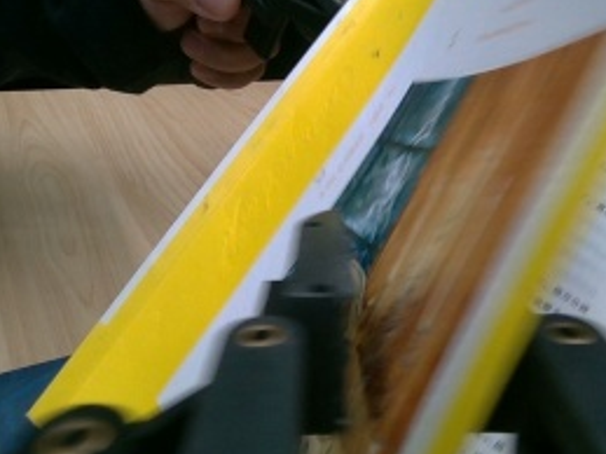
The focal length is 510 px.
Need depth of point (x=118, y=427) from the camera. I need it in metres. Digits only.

0.063

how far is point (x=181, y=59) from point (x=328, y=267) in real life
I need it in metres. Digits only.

0.215

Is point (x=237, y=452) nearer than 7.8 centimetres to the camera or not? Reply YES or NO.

YES

